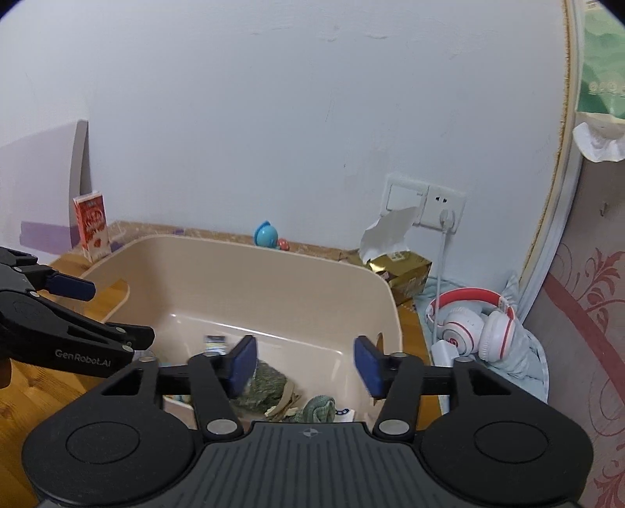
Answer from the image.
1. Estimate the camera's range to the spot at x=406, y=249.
Around 49.5cm
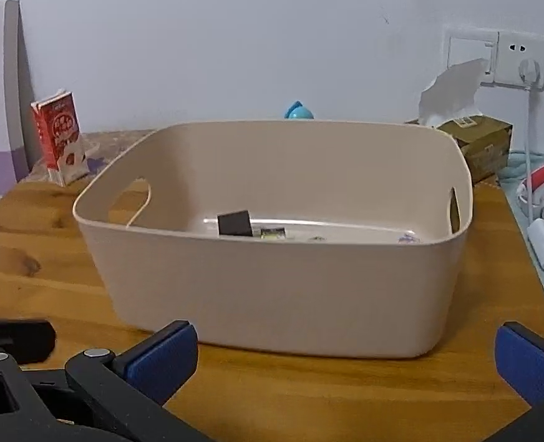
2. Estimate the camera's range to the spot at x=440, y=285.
Around 28.4cm
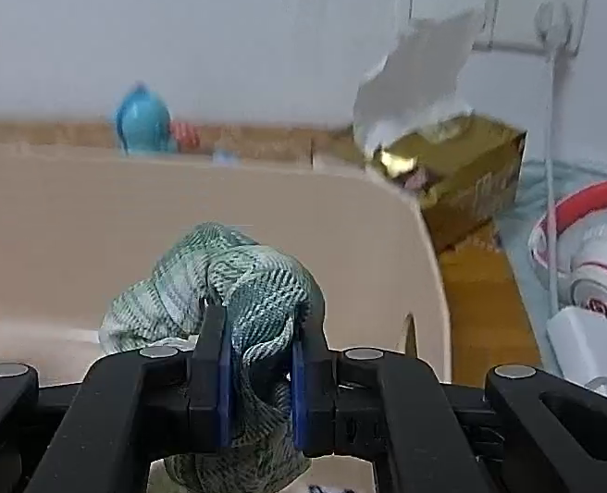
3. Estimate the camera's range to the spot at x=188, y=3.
Around 59.0cm
